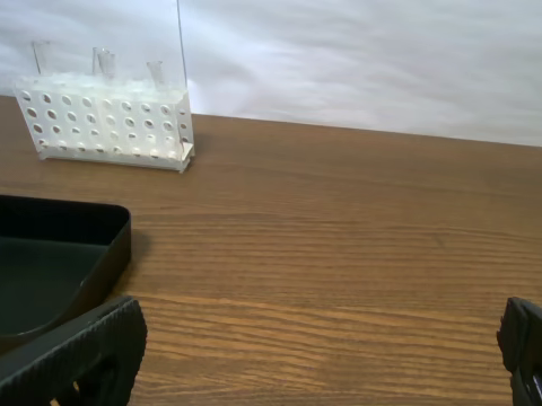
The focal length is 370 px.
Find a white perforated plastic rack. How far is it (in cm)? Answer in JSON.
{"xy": [103, 120], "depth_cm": 42.4}
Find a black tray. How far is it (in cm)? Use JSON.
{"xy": [45, 247], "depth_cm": 33.1}
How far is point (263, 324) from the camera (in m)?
0.29
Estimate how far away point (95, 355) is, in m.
0.08
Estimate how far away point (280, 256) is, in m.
0.36
